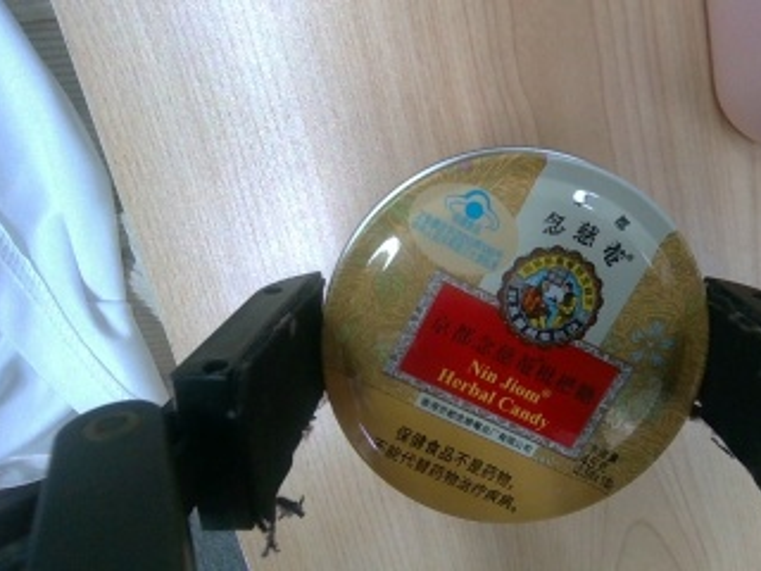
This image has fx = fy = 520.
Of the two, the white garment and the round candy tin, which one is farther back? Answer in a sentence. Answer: Between the white garment and the round candy tin, the object deeper in the scene is the white garment.
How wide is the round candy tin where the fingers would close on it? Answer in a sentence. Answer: A grasp on the round candy tin requires a jaw opening of about 0.064 m.
